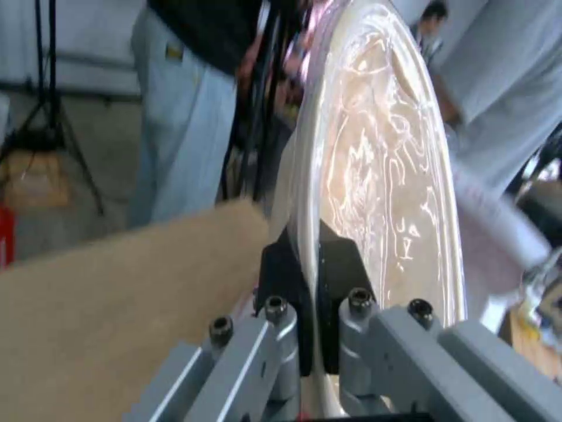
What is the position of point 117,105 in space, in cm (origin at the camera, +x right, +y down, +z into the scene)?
(-138.3, -70.8, 238.8)

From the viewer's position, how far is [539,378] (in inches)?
2.62

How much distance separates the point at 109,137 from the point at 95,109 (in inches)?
12.52

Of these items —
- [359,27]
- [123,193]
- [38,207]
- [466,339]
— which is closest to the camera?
[466,339]

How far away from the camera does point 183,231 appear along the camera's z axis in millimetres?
581

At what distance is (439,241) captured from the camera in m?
0.199

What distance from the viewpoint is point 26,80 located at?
6.458ft

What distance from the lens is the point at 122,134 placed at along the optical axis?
2154mm

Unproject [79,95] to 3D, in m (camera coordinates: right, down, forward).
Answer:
(-1.596, -0.726, 2.228)

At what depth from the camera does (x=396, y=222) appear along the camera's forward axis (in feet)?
0.642

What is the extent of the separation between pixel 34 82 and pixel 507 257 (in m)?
2.726

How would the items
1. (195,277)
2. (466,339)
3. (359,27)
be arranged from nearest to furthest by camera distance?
(466,339) → (359,27) → (195,277)

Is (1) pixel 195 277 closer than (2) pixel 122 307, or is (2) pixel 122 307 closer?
(2) pixel 122 307

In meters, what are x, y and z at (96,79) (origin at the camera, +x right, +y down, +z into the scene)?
(-1.473, -0.827, 2.247)

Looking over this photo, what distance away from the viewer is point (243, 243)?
630 mm

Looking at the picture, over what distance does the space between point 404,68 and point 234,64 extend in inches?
29.31

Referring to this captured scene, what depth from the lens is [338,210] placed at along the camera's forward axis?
7.02 inches

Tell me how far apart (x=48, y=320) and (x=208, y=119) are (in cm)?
60.3

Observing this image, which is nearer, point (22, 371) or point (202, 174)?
point (22, 371)

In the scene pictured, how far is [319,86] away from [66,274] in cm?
46.6

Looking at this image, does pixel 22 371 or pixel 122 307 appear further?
pixel 122 307

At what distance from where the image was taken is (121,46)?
2.193 metres
